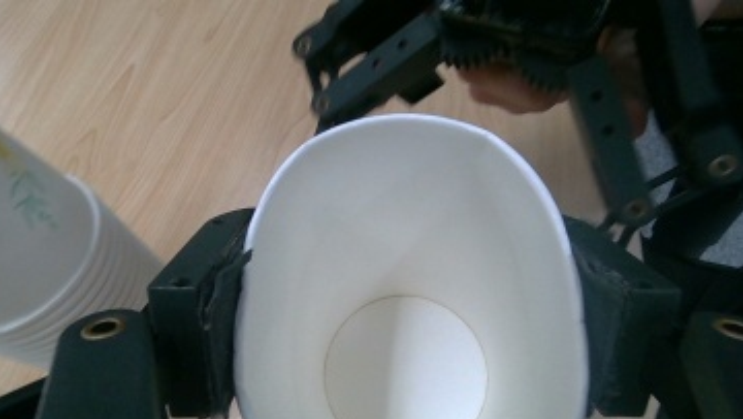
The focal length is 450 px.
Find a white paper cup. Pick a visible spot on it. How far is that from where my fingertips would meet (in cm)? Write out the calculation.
Where the fingertips would meet: pixel (405, 255), depth ≈ 11.2 cm
White paper cup: pixel (411, 351), depth ≈ 12.9 cm
Forward = object depth - fingertip depth = 12.9 - 11.2 = 1.7 cm
Right of the fingertips ≈ 0.3 cm
Down from the fingertips ≈ 2.8 cm
Total distance = sqrt(forward^2 + right^2 + down^2) = sqrt(1.7^2 + 0.3^2 + 2.8^2) = 3.3 cm
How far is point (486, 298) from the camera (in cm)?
11.2
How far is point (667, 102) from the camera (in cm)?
12.6
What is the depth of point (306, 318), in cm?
11.3
